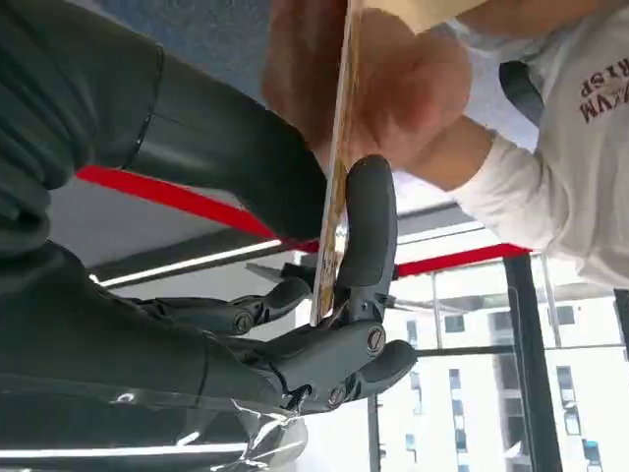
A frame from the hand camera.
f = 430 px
- Along the viewing direction, how far away is the surface at (437, 383) in m? Just the number.
= 3.16
- How far is the surface at (220, 289) from where the picture was taken in m? Just the number.
= 3.39
- I want to know how far the surface at (596, 121) is from the camera. Use m. Just the number.
= 0.56
- Out of the surface at (564, 185) and the surface at (592, 423), which is closer in?
= surface at (564, 185)
- Where along the depth axis is the surface at (528, 102), counting from the camera in m? Just the number.
= 0.86
- Estimate, in the real 3D scene, the distance from the surface at (512, 438) to the surface at (528, 102). Use m. Just the number.
= 2.67
